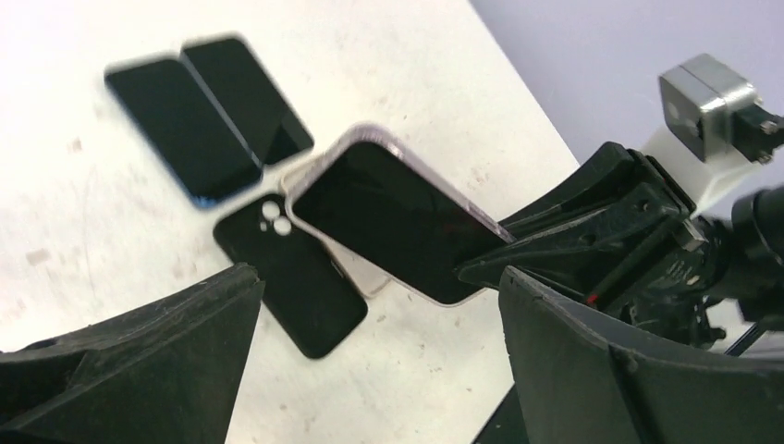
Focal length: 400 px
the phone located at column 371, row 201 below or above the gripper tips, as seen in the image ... above
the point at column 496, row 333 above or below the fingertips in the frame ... below
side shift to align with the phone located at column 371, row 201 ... 6 mm to the left
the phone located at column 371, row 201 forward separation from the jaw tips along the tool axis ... 69 mm
